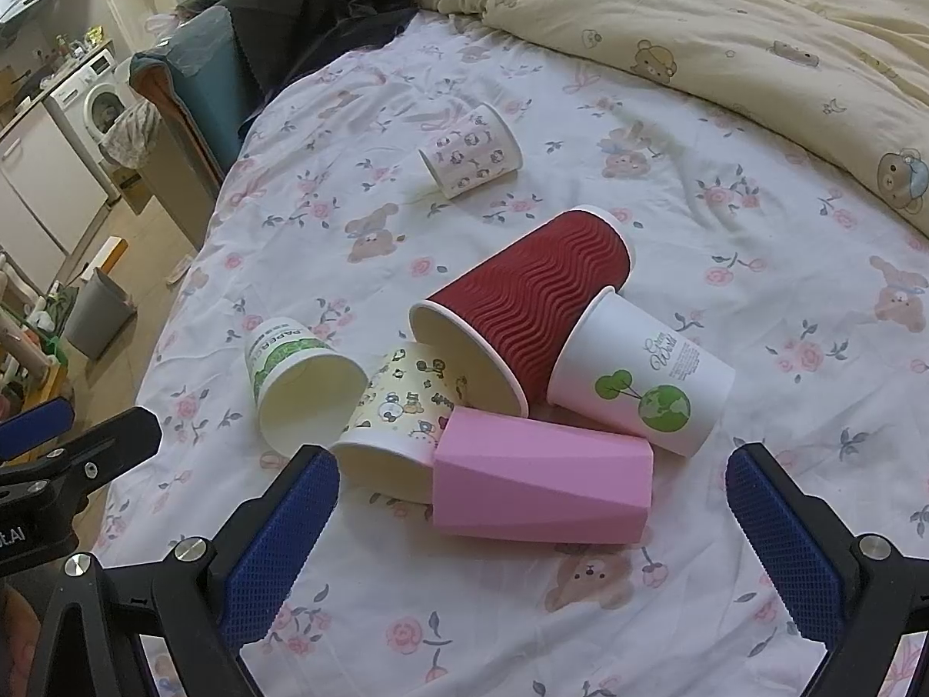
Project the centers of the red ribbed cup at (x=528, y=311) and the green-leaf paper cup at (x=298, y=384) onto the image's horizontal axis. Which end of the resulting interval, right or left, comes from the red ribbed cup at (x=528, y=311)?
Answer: Right
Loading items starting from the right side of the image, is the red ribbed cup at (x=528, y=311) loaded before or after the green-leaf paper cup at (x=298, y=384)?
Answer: Before
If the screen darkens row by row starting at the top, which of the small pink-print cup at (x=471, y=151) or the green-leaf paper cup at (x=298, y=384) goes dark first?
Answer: The small pink-print cup
